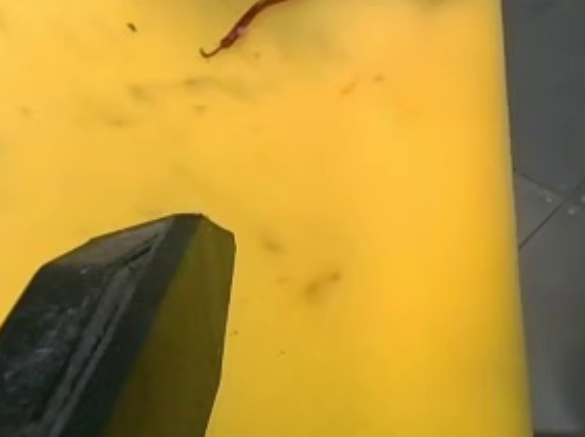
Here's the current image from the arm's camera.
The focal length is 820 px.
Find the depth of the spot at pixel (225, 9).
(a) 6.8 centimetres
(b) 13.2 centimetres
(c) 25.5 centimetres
c
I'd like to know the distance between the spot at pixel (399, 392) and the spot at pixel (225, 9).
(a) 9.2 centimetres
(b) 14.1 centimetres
b
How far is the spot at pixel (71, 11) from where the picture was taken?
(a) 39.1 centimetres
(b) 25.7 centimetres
b
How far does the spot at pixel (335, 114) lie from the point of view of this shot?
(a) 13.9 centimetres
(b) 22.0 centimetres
b
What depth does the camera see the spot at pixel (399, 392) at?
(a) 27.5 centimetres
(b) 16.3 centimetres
b
